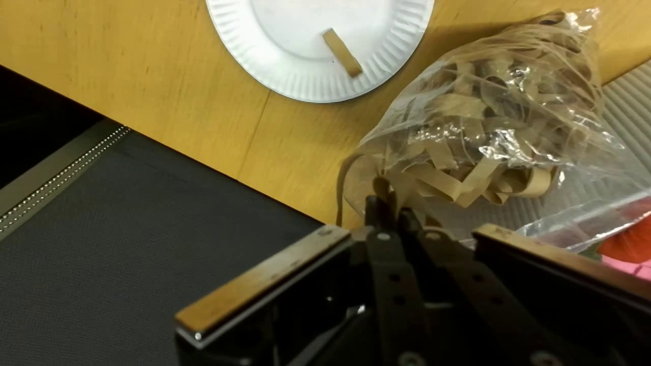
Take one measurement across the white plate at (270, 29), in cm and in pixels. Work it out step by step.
True span ≈ 19.9 cm
Edge pixels: (229, 51), (413, 51)
Apparent span = 413 - 229 = 184 px
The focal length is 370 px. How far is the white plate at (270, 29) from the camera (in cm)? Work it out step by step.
Depth = focal length · true span / apparent span = 370 · 19.9 / 184 = 40.0 cm
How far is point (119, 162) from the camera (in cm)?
54.9
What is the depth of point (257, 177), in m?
0.54
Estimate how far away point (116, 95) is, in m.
0.51
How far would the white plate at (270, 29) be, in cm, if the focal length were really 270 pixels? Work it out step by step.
Depth = focal length · true span / apparent span = 270 · 19.9 / 184 = 29.2 cm
